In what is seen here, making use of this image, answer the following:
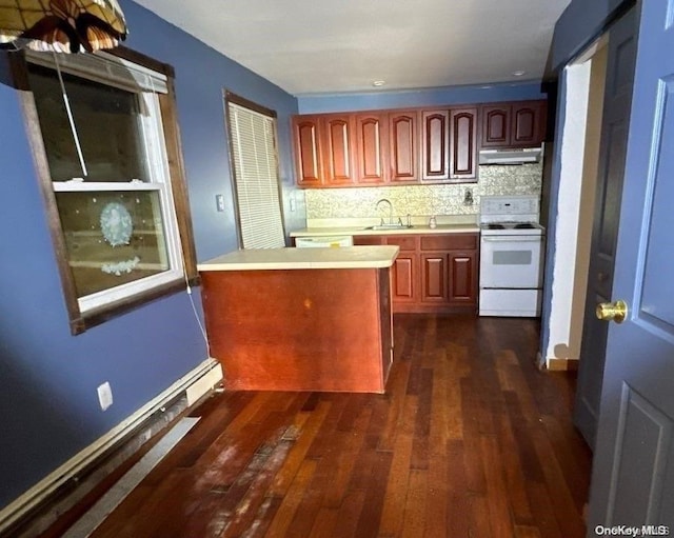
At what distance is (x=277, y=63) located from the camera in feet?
10.5

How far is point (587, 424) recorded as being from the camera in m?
2.03

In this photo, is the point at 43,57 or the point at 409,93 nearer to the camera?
the point at 43,57

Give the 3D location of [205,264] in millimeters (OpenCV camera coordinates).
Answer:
(-841, -27, 2637)

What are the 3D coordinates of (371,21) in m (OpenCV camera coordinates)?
(0.20, -1.45, 2.40)

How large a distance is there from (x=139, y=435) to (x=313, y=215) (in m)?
3.17

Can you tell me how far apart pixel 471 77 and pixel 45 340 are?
150 inches

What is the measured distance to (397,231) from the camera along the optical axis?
4.08 metres

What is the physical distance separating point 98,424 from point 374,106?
12.4ft

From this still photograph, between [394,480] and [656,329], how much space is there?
1.28m

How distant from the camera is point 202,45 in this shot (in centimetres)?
267

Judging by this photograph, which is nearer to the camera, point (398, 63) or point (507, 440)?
point (507, 440)

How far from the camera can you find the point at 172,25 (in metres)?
2.38

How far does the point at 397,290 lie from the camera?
4.26 m

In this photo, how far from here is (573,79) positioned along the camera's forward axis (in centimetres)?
238

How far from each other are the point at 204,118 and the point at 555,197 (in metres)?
2.32

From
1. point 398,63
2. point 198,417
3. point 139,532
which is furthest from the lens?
point 398,63

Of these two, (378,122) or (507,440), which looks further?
(378,122)

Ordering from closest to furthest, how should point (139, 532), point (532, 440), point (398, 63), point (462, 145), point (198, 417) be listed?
point (139, 532)
point (532, 440)
point (198, 417)
point (398, 63)
point (462, 145)

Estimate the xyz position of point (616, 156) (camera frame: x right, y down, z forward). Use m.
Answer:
(1.15, -0.46, 1.69)

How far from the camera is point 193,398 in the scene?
255 cm

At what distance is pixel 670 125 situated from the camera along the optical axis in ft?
3.05

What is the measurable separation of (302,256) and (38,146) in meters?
1.49
